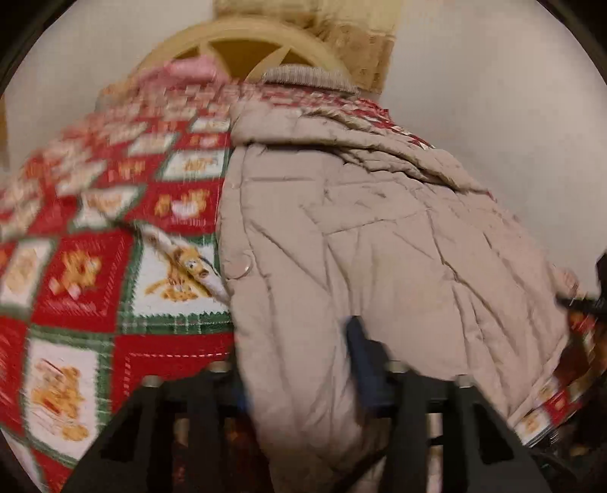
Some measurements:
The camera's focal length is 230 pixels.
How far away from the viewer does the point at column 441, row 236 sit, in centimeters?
18.6 centimeters
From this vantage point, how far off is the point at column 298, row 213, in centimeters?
17.2 centimeters
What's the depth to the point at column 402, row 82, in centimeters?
149.8 centimeters
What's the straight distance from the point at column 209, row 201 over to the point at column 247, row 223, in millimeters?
68 millimeters
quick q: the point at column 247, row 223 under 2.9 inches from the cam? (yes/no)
no
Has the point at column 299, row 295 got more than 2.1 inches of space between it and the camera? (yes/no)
yes
